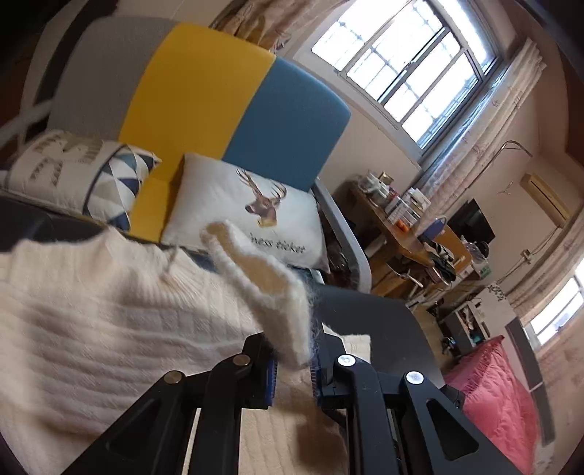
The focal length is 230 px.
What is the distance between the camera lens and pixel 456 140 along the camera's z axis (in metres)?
1.035

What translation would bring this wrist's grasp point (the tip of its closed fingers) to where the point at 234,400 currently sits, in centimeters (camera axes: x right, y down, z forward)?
(-1.6, 0.8, -7.6)

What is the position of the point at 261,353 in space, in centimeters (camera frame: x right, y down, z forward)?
(-1.1, 3.7, 7.9)

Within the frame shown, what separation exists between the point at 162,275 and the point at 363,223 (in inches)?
49.54

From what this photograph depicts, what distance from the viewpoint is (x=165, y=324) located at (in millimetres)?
200

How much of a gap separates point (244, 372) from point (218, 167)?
0.649 m

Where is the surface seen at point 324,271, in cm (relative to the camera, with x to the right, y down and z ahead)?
(11.6, 5.5, 77.1)

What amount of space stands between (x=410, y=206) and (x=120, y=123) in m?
1.389

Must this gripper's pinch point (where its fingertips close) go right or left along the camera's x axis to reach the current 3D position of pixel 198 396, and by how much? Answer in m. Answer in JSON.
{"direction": "left", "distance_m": 0.031}

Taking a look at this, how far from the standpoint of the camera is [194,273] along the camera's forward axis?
26.0 cm

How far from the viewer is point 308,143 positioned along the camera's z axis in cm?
75.2

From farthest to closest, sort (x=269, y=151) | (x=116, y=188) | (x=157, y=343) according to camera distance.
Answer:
(x=269, y=151) → (x=116, y=188) → (x=157, y=343)

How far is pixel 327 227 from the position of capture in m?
0.806

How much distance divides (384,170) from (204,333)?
1.349m

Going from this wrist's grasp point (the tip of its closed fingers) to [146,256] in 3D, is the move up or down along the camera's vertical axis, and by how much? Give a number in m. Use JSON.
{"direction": "up", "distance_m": 0.034}

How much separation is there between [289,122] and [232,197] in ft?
1.157

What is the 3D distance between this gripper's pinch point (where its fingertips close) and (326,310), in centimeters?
27.8

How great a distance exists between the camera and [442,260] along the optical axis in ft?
4.583

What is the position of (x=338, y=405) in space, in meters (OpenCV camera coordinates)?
(0.016, 0.050, 0.062)

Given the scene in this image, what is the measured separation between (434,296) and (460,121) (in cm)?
148.2

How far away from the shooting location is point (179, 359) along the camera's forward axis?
183 mm

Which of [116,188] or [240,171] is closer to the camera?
[116,188]

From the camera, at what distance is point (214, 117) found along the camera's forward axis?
1.895ft

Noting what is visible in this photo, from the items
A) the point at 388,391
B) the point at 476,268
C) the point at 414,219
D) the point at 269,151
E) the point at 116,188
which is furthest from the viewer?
the point at 476,268

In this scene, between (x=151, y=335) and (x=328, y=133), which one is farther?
(x=328, y=133)

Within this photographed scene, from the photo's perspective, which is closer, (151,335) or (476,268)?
(151,335)

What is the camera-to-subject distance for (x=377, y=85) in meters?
0.906
